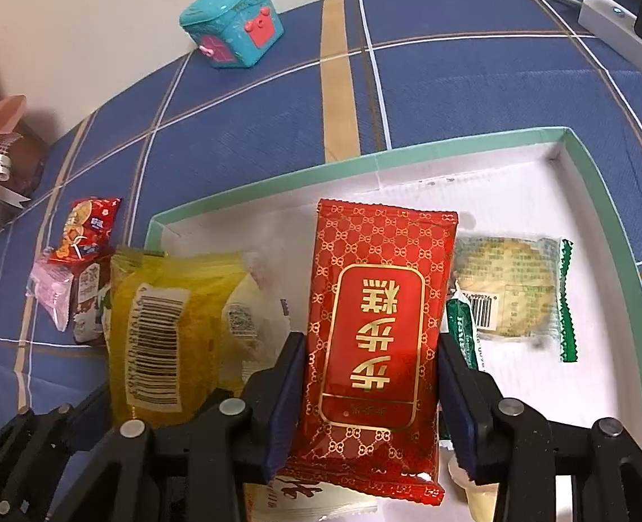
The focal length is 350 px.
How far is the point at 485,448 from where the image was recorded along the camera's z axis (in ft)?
0.215

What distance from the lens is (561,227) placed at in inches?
6.43

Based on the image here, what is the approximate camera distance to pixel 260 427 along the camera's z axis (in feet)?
0.249

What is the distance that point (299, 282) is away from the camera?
207 mm

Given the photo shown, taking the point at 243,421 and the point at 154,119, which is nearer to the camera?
the point at 243,421

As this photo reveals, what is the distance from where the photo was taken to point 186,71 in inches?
14.54

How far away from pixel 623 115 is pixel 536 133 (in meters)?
0.107

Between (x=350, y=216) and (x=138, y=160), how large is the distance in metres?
0.291

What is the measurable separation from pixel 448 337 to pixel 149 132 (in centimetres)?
36.9

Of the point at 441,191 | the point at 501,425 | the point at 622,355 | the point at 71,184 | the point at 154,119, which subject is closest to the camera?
the point at 501,425

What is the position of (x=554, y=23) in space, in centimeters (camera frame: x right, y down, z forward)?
(21.6, -23.0, 21.7)

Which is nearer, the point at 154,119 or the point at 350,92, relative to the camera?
the point at 350,92

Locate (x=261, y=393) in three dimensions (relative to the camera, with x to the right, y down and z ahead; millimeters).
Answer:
(-17, 36, 88)

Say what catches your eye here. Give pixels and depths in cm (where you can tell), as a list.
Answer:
- clear green-edged wrapper (513, 292)
- red snack packet (380, 321): 11.7 cm

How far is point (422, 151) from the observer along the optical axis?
18.5 centimetres

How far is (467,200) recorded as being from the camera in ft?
0.624

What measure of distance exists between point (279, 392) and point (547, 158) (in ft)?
0.663

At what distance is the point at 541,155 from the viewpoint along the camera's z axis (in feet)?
0.576
